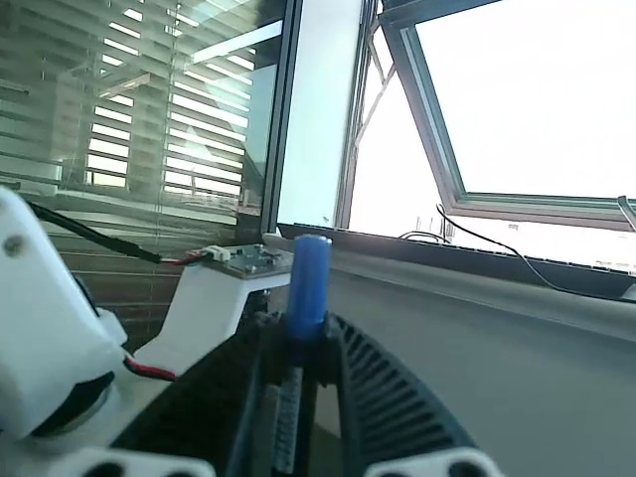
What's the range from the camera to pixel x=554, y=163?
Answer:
approximately 84.6 cm
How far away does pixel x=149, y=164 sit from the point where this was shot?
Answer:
approximately 66.7 cm
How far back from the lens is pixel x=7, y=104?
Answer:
approximately 55.7 cm
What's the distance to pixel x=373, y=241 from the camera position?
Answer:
approximately 55.0 cm
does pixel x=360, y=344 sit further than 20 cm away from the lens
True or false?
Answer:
false
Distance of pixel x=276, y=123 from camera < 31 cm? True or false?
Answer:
false
